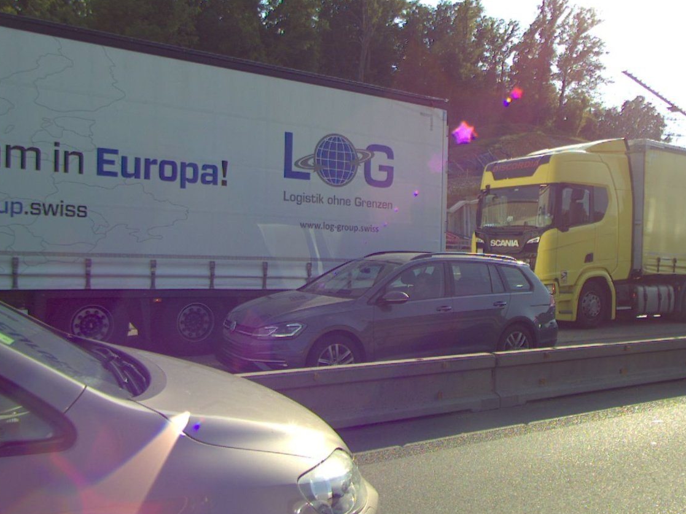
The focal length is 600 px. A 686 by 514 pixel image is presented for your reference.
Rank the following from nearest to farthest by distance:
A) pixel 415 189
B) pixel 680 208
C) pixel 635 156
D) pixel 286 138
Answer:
pixel 286 138 < pixel 415 189 < pixel 635 156 < pixel 680 208

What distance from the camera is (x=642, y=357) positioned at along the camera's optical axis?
7.25 meters

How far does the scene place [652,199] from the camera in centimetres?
1365

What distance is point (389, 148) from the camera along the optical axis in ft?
32.0

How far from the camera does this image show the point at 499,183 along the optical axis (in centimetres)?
1300

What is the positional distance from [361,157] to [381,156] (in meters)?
0.36

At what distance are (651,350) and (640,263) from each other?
22.0 ft

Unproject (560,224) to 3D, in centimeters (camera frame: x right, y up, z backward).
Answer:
(440, 64, -1208)

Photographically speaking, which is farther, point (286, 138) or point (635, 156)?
point (635, 156)

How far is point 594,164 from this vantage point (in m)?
12.7

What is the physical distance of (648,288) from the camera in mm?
13816

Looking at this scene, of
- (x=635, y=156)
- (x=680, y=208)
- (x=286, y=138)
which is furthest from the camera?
(x=680, y=208)

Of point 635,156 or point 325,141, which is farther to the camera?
point 635,156

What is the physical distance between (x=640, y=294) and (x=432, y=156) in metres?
6.70

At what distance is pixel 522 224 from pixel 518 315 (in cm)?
509

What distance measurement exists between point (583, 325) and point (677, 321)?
9.71 ft

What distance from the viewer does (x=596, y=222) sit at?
12.7 m

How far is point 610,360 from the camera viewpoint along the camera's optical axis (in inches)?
274

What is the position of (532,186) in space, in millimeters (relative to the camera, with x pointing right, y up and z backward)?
(4511, 1608, -14195)

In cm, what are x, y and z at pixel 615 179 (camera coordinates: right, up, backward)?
(596, 163, -1307)

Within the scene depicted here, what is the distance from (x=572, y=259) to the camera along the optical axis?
40.6 ft

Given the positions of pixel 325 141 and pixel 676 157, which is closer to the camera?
pixel 325 141

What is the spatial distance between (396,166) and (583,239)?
501 cm
